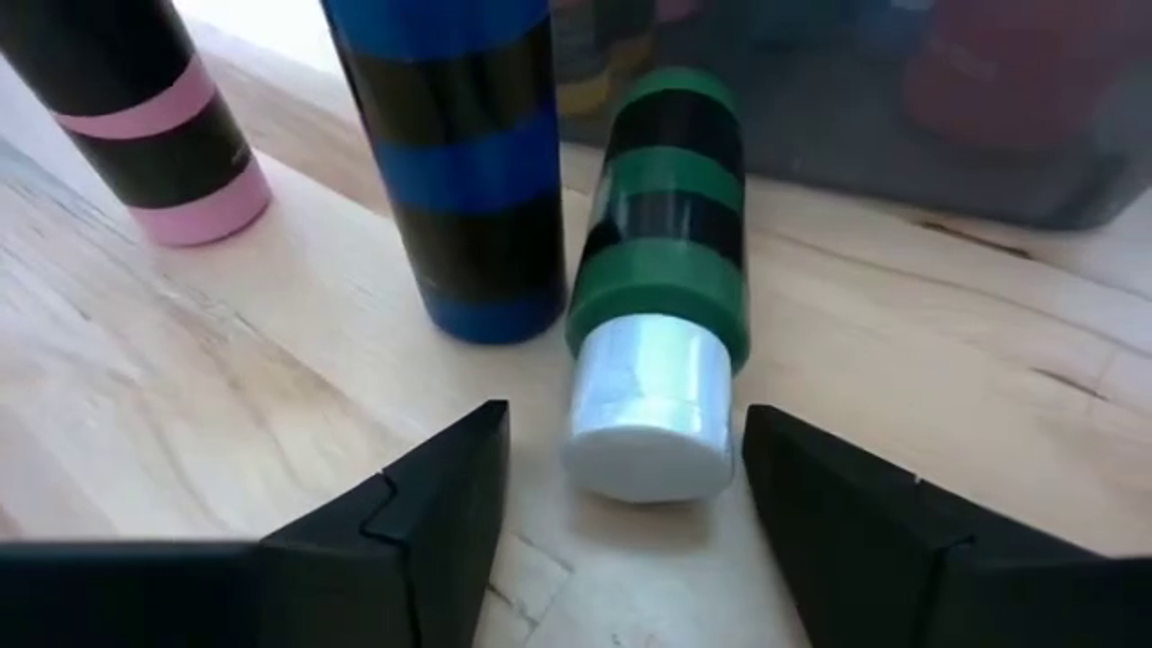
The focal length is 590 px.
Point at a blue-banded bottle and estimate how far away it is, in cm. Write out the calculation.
Location: (458, 180)
Edges: (380, 174), (559, 161)
Span in pixels = √((559 − 380)² + (174 − 161)²) = 179 px
True span ≈ 3.1 cm
Distance = focal length × true span ÷ span in pixels = 590 × 3.1 ÷ 179 = 10.2 cm
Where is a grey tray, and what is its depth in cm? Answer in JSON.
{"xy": [864, 125], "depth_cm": 14.3}
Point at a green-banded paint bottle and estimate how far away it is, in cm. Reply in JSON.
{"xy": [657, 252], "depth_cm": 10.0}
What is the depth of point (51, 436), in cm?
12.1
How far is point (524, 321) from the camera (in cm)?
12.6
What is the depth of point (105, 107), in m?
0.123
